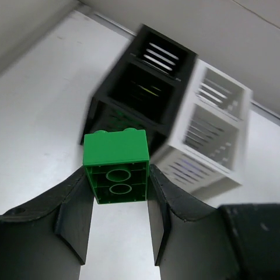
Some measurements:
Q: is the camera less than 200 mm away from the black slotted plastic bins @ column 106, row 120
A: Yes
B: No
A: B
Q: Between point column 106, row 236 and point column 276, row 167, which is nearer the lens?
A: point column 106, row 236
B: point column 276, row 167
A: A
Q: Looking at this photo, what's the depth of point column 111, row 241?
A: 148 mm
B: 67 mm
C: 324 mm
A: C
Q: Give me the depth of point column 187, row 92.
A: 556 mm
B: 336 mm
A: B
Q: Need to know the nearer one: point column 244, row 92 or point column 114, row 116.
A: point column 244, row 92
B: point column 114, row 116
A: B
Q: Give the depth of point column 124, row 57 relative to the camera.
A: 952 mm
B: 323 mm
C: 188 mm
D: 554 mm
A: B
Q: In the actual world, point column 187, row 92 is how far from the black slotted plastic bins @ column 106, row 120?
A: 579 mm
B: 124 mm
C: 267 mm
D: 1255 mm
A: B
